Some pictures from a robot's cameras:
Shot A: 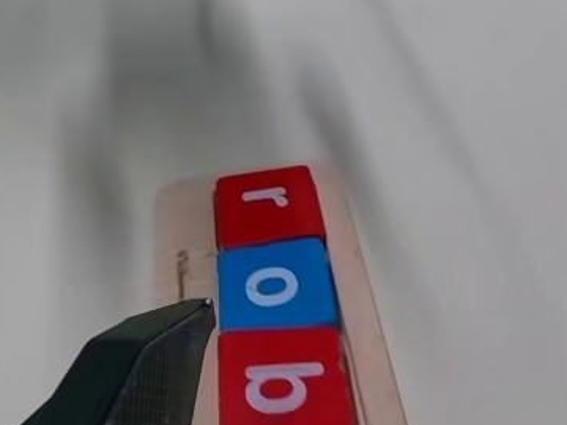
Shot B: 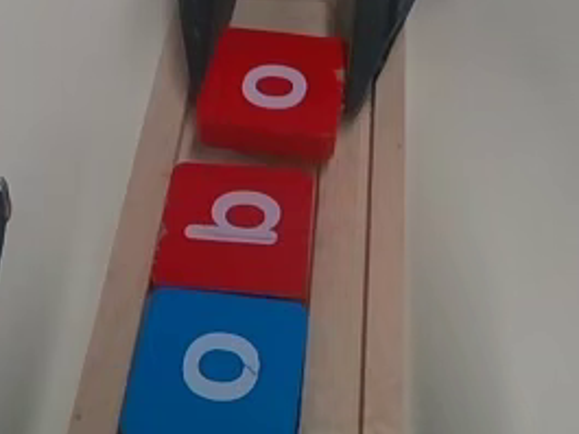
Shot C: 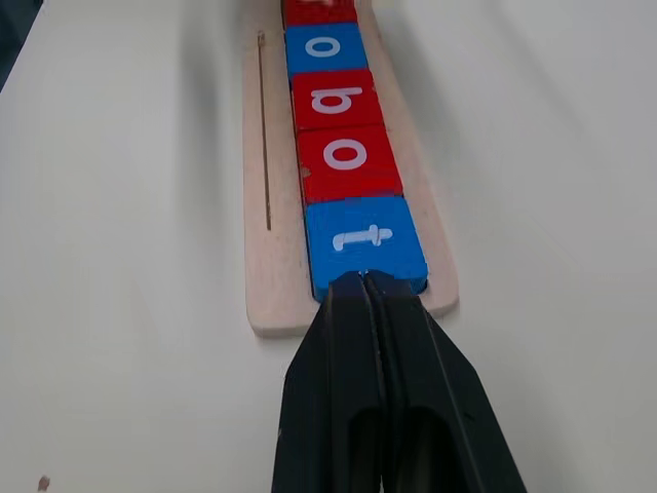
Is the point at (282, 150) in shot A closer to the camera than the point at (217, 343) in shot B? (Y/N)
N.
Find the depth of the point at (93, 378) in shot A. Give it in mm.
About 73mm.
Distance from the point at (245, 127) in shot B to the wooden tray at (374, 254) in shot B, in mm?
About 38mm.
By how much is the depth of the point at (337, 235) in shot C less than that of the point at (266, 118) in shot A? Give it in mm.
124mm.
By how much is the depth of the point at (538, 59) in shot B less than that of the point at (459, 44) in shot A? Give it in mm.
51mm.
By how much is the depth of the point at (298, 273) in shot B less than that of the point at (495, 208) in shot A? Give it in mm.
33mm.
